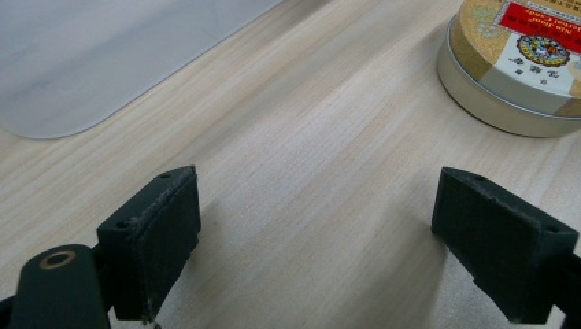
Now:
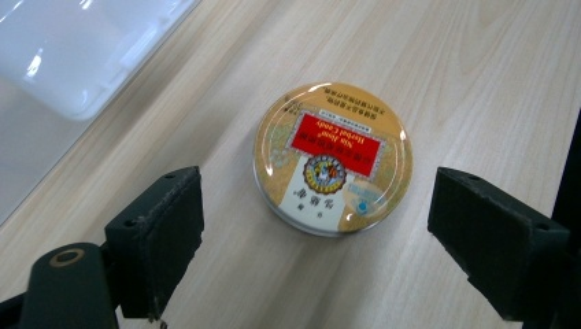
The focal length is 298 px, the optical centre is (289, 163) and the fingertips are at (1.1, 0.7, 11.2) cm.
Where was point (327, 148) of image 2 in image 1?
[541, 31]
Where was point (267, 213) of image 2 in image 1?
[449, 103]
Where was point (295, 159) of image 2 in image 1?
[505, 34]
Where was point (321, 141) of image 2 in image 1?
[533, 25]
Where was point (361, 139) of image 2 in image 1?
[579, 28]
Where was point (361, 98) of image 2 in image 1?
out of view
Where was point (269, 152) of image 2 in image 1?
[475, 25]
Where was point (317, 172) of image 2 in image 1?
[533, 47]
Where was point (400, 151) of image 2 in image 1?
out of view
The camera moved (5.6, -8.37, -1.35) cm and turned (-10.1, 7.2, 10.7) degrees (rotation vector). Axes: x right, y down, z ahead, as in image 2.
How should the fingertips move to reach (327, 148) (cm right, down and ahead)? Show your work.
Same point in image 1: (541, 31)
Lens distortion: small
With the camera's turn undone = (541, 31) rotated by (10.1, -7.2, -10.7) degrees = (473, -66)
Disparity in y = -66 - 148 = -214 px
Pixels from centre = -66 - 163 = -229 px
Depth = (focal length × move down - pixels from centre × move ahead) / disparity = (298 × (-8.37) - (-229) × (-1.35)) / (-214) = (-2494.26 - 309.15) / (-214) = -2803.41 / (-214) = 13.1 cm
Right of the camera = (x - centre x) × depth / focal length = (327 - 289) × 13.1 / 298 = 1.7 cm
Down from the camera = (y - centre y) × depth / focal length = (148 - 163) × 13.1 / 298 = -0.7 cm
Offset = (right, down, depth) - fingertips = (1.7, -0.7, 13.1) - (1.1, 0.7, 11.2) = (0.6, -1.4, 1.9) cm
Is that point where the fingertips would close? no
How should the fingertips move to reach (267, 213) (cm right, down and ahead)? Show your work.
Same point in image 1: (449, 103)
Lens distortion: small
With the camera's turn undone = (449, 103) rotated by (10.1, -7.2, -10.7) degrees = (393, 25)
Disparity in y = 25 - 213 = -188 px
Pixels from centre = 25 - 163 = -138 px
Depth = (focal length × move down - pixels from centre × move ahead) / disparity = (298 × (-8.37) - (-138) × (-1.35)) / (-188) = (-2494.26 - 186.3) / (-188) = -2680.56 / (-188) = 14.3 cm
Right of the camera = (x - centre x) × depth / focal length = (267 - 289) × 14.3 / 298 = -1.1 cm
Down from the camera = (y - centre y) × depth / focal length = (213 - 163) × 14.3 / 298 = 2.4 cm
Offset = (right, down, depth) - fingertips = (-1.1, 2.4, 14.3) - (1.1, 0.7, 11.2) = (-2.2, 1.7, 3.1) cm
Is that point where the fingertips would close? no
